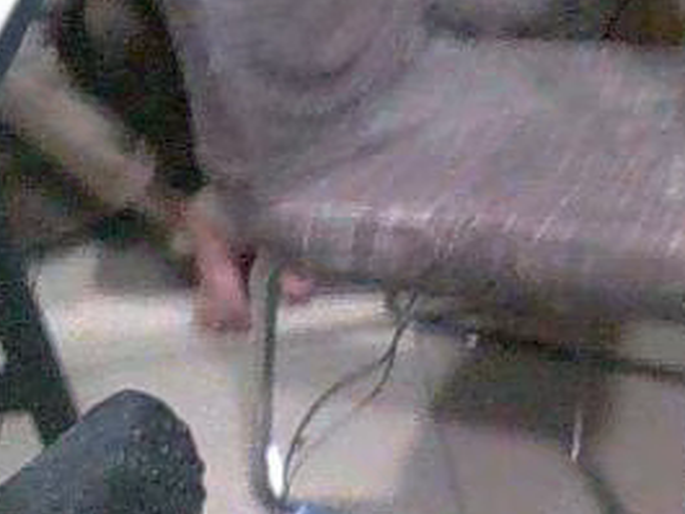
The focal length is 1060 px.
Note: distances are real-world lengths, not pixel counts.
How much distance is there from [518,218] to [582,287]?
0.07 metres

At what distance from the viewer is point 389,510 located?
110.7 cm

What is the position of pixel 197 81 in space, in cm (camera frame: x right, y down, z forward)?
(-11.0, -13.4, 84.1)

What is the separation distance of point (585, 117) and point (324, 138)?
227 mm

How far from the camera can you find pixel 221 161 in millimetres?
867

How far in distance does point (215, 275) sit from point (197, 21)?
0.59m

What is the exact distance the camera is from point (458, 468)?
1145mm

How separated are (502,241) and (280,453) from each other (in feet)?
1.64

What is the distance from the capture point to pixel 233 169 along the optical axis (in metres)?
0.86

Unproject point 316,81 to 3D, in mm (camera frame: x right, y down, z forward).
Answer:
(-21, -149, 928)

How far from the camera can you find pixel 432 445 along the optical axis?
1.18 metres

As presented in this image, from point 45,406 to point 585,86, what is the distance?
0.58m

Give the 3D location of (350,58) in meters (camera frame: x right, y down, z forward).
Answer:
(0.009, -0.177, 0.972)

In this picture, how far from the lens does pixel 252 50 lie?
851 millimetres

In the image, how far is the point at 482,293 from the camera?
82.0 centimetres

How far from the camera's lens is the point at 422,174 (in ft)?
2.89

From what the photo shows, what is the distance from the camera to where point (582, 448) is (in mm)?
1151

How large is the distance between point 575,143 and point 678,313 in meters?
0.20
